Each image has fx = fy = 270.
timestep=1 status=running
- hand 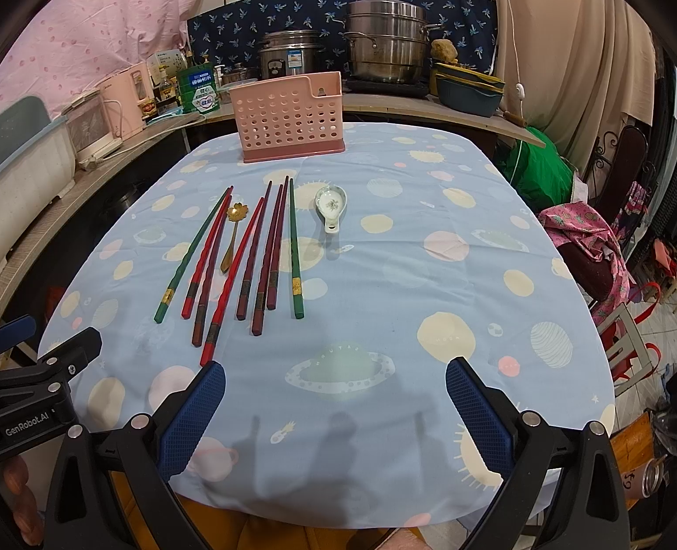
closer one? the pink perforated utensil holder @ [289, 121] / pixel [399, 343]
Pixel [399, 343]
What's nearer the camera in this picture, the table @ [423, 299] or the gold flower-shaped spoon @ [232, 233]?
The table
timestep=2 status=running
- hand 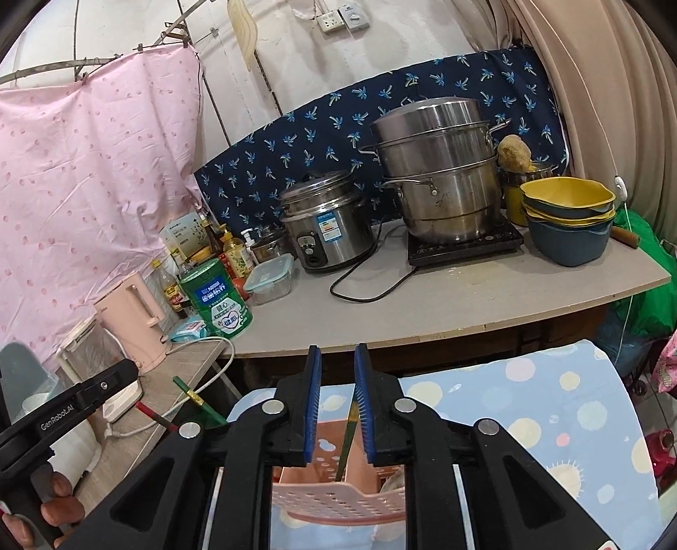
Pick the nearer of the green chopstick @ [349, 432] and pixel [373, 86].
The green chopstick @ [349, 432]
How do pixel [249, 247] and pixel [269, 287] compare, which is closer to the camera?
Pixel [269, 287]
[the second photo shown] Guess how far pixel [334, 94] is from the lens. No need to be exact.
About 777 mm
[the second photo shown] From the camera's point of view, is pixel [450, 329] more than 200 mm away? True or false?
True
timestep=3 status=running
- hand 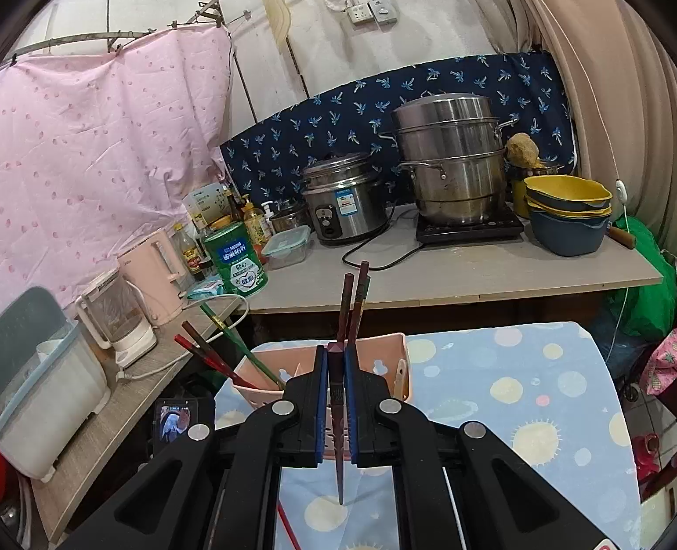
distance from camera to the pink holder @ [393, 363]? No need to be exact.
About 277 mm
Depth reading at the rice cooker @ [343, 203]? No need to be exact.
About 770 mm
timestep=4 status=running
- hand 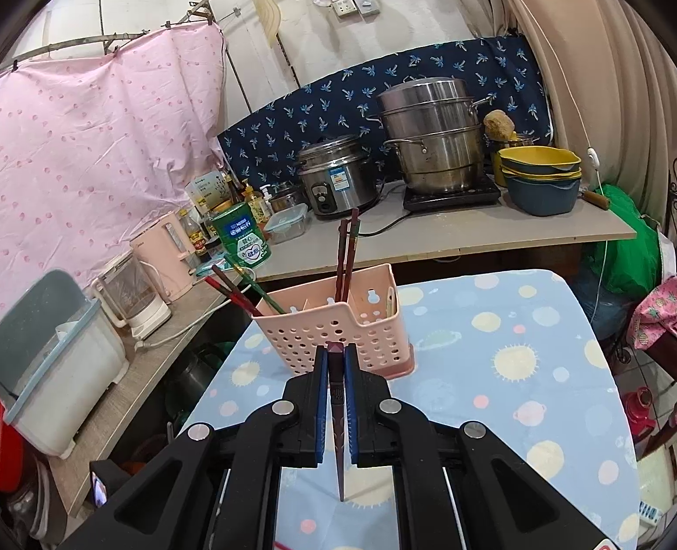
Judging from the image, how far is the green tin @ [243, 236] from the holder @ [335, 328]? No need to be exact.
About 542 mm
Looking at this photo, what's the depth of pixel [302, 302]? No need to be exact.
About 387 mm
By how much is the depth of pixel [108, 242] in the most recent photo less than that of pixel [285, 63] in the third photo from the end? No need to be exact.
183 mm
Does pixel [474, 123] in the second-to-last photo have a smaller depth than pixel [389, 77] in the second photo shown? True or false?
True
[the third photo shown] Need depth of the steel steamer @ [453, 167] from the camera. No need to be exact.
About 540 mm
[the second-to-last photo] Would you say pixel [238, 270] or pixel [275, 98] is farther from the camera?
Pixel [275, 98]
